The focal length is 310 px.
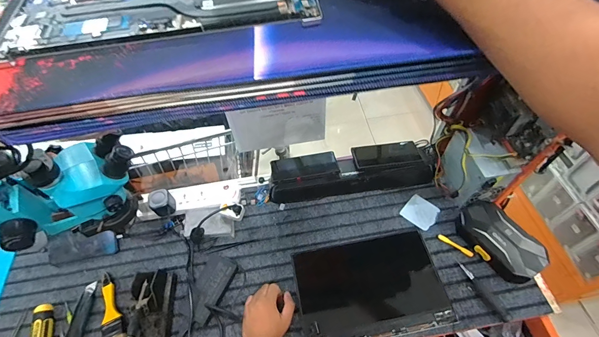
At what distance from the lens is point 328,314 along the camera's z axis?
1215mm

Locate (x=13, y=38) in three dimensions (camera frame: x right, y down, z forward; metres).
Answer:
(-0.287, -0.131, 0.311)

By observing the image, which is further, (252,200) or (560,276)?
(560,276)

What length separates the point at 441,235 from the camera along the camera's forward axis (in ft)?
2.489

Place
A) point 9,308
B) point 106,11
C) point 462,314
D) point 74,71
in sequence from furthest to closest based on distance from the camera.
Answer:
point 9,308
point 462,314
point 106,11
point 74,71

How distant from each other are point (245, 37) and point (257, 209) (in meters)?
0.576

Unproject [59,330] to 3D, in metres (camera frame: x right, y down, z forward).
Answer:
(-0.524, 0.354, 0.677)

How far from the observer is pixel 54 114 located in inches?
11.66

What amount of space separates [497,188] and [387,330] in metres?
0.412

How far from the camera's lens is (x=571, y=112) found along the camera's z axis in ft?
0.831

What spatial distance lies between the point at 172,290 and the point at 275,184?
1.115 feet

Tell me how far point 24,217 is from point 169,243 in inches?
11.88

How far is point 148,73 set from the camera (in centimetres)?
29.2

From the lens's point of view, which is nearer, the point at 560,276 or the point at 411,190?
the point at 411,190

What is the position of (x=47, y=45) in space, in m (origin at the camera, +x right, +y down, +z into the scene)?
(-0.247, -0.120, 0.304)

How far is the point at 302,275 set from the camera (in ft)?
4.358

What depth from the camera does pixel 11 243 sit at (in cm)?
53.9

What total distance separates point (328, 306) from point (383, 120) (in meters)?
1.317

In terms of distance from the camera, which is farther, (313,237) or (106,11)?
(313,237)

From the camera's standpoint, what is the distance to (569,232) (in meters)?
1.152

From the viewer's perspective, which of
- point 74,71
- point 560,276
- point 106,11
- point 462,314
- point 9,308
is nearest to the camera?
point 74,71

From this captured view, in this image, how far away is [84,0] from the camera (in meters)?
0.340

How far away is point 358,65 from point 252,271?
22.87 inches
